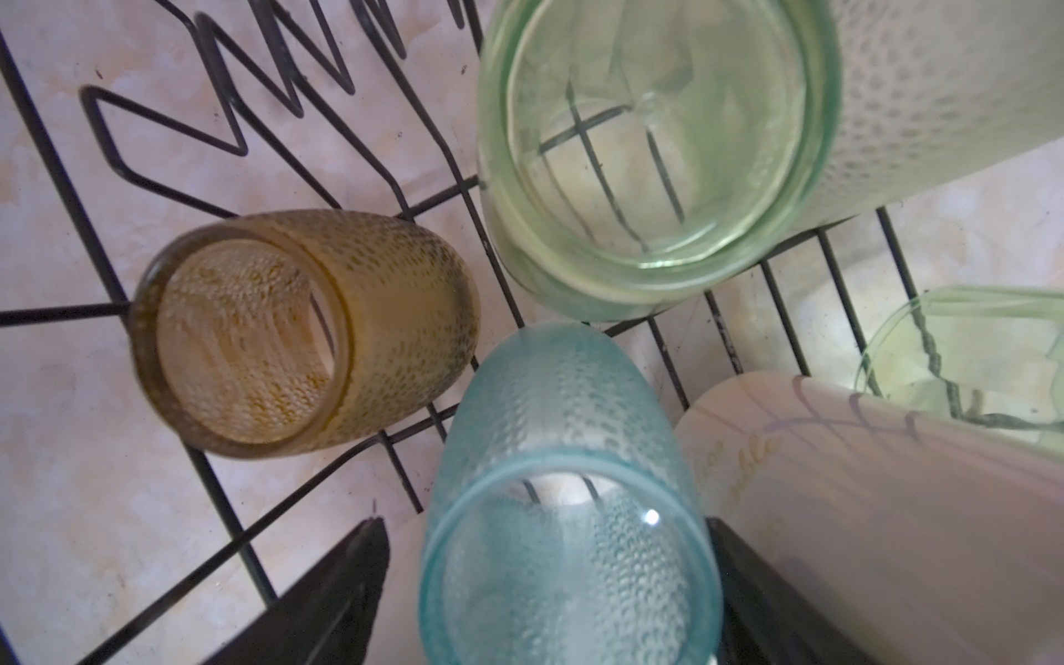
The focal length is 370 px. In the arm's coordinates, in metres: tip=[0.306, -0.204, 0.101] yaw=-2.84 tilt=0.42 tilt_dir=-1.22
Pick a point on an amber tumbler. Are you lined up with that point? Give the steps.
Amber tumbler: pixel (338, 363)
Where the gripper would land: (540, 428)
Error right in the image ≈ -0.041 m
Error up in the image ≈ 0.045 m
Image right, in the arm's axes = (cos(yaw), sin(yaw)) = (cos(-2.84), sin(-2.84)) = (-0.955, -0.297)
Image up, in the arm's axes = (-sin(yaw), cos(yaw)) = (0.297, -0.955)
Move = error right × image right + error up × image up = -0.041 × (-0.955, -0.297) + 0.045 × (0.297, -0.955) = (0.053, -0.031) m
Goal = tip + move = (0.306, -0.204) + (0.053, -0.031) = (0.359, -0.235) m
Distance to move = √(0.053² + (-0.031)²) = 0.061 m
Lined up (within 0.02 m)? 0.061 ≥ 0.02, so no
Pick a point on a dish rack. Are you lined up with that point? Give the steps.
Dish rack: pixel (371, 21)
Where the gripper would land: (540, 428)
Error right in the image ≈ -0.073 m
Error up in the image ≈ 0.175 m
Image right, in the arm's axes = (cos(yaw), sin(yaw)) = (cos(-2.84), sin(-2.84)) = (-0.955, -0.297)
Image up, in the arm's axes = (-sin(yaw), cos(yaw)) = (0.297, -0.955)
Move = error right × image right + error up × image up = -0.073 × (-0.955, -0.297) + 0.175 × (0.297, -0.955) = (0.122, -0.145) m
Goal = tip + move = (0.306, -0.204) + (0.122, -0.145) = (0.428, -0.349) m
Distance to move = √(0.122² + (-0.145)²) = 0.189 m
Lined up (within 0.02 m)? 0.189 ≥ 0.02, so no
